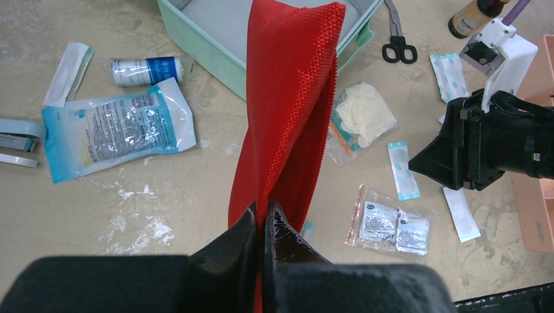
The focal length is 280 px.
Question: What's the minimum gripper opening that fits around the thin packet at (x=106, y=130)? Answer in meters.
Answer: 0.081 meters

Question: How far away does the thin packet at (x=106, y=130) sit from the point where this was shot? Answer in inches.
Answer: 13.2 inches

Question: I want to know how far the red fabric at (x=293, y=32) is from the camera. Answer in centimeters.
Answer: 9.8 centimeters

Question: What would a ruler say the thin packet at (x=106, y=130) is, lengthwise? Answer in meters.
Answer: 0.174 meters

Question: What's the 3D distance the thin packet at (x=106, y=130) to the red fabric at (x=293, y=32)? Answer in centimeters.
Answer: 32.1 centimeters

